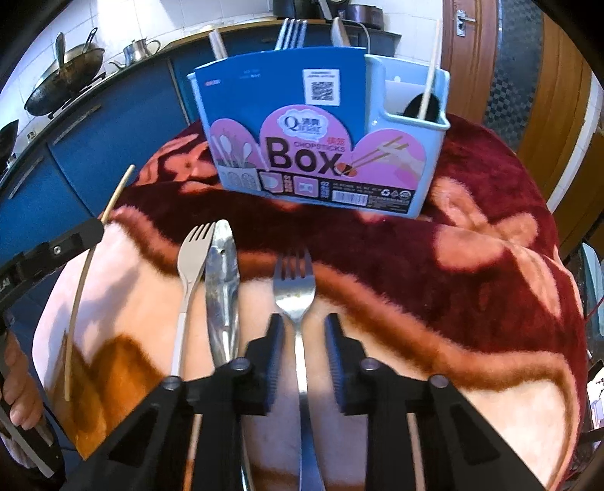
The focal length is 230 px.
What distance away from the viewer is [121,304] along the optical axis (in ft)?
0.466

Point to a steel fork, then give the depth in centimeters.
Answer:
(294, 290), 13.0 centimeters

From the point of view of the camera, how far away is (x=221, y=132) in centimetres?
15.0

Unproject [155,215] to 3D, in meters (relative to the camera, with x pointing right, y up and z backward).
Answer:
(-0.147, 0.046, -0.194)

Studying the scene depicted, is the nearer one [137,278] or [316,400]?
[316,400]

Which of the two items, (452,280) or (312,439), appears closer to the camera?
(312,439)

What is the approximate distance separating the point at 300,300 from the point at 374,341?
0.046m

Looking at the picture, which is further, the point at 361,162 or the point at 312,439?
the point at 361,162

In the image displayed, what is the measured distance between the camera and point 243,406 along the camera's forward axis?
66mm

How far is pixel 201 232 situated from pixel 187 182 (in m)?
0.092

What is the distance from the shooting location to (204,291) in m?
0.142

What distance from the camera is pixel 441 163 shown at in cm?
20.7

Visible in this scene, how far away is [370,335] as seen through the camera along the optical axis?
0.384 ft

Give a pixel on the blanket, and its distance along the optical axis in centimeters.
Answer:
(472, 301), 11.9 centimeters

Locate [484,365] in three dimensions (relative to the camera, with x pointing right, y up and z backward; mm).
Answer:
(108, -61, -95)

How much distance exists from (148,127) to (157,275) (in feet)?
1.817

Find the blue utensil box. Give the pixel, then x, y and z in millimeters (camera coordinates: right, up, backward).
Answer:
(287, 124), at (-10, 87, -129)

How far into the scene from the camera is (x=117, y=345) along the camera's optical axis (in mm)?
123

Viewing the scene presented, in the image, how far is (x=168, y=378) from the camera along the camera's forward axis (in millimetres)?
67

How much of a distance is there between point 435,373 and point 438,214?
146 mm
